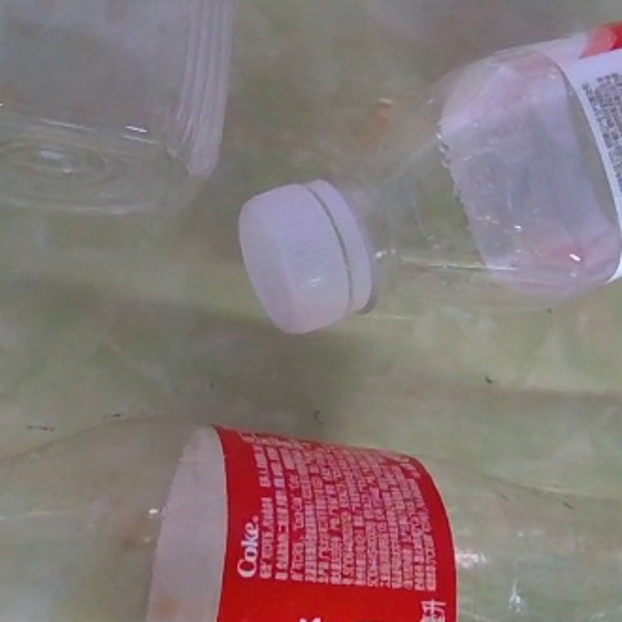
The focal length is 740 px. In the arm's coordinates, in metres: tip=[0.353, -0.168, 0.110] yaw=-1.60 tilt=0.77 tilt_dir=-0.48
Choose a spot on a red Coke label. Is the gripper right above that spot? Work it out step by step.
Red Coke label: pixel (313, 577)
Spot straight below the gripper: (258, 466)
Offset right in the picture ≈ 0.008 m
Offset up in the picture ≈ -0.018 m
Picture right, in the arm's axes = (cos(yaw), sin(yaw)) = (cos(-1.60), sin(-1.60)) = (-0.029, -1.000)
Picture up, in the arm's axes = (-sin(yaw), cos(yaw)) = (1.000, -0.029)
Move = offset right × picture right + offset up × picture up = 0.008 × (-0.029, -1.000) + (-0.018) × (1.000, -0.029) = (-0.018, -0.007) m
Goal = tip + move = (0.353, -0.168) + (-0.018, -0.007) = (0.335, -0.175) m
Length of the move = √((-0.018)² + (-0.007)²) = 0.019 m
Lined up (within 0.02 m)? 0.019 < 0.02, so yes
